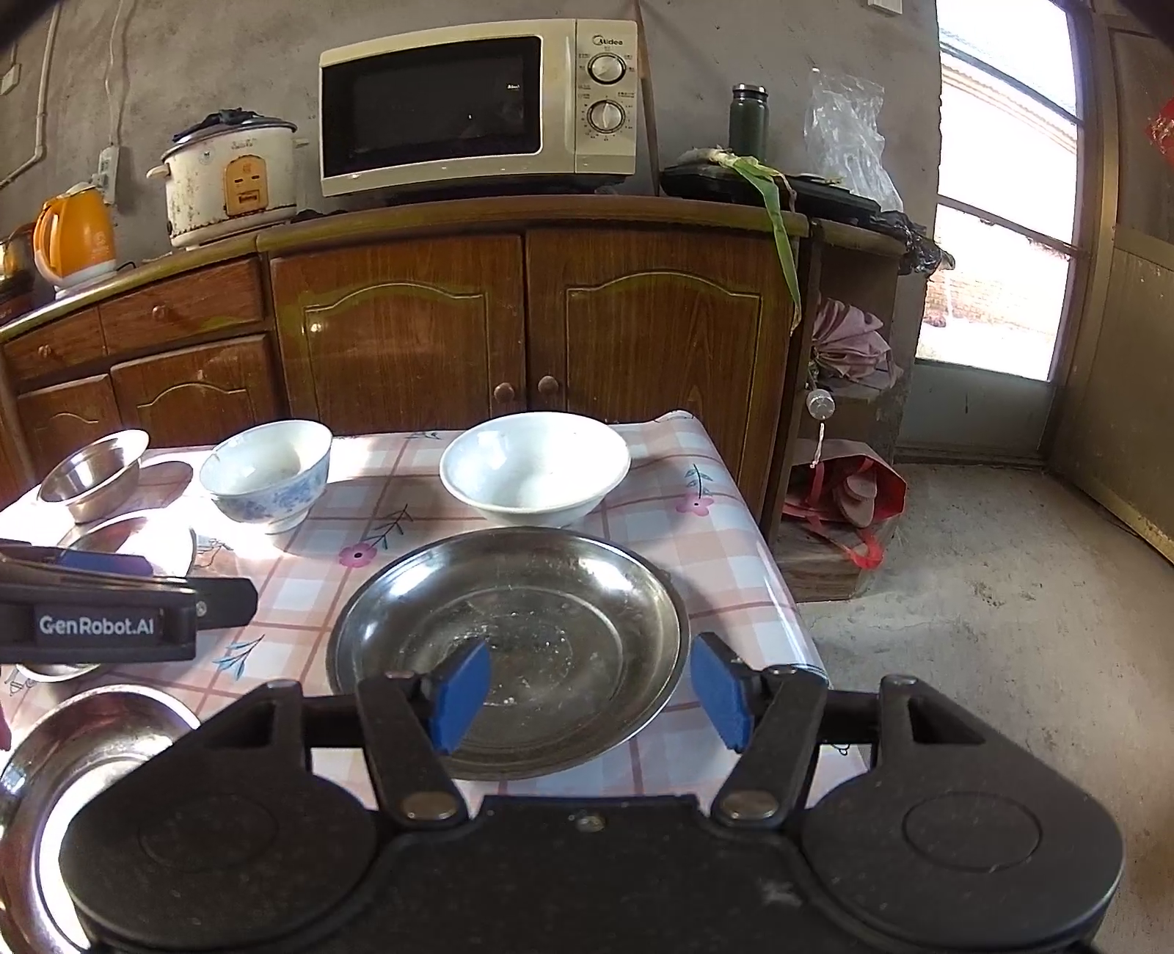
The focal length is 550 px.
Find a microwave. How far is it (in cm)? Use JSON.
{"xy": [478, 111], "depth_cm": 59.6}
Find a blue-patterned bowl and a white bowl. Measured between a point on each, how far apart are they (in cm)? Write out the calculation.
Blue-patterned bowl: pixel (268, 470), depth ≈ 45.9 cm
White bowl: pixel (536, 470), depth ≈ 49.0 cm
Difference in the image plane ≈ 25.9 cm
Depth difference = 49.0 - 45.9 = 3.1 cm
Total distance = sqrt(difference in the image plane^2 + depth difference^2) = sqrt(25.9^2 + 3.1^2) = 26.1 cm
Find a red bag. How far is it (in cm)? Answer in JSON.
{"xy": [844, 492], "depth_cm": 102.1}
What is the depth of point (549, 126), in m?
0.608
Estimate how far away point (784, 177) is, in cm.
60.6
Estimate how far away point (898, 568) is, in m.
1.098
